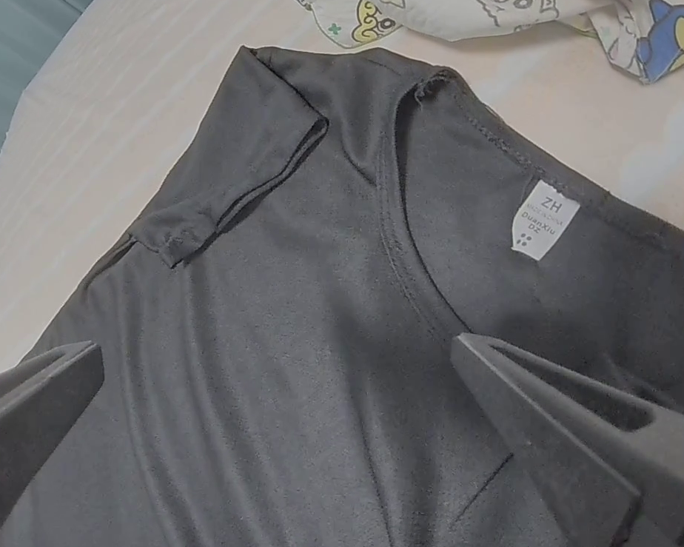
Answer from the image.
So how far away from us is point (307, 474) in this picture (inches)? 6.6 inches
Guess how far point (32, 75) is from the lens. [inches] 47.0 inches
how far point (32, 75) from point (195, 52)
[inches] 64.2 inches
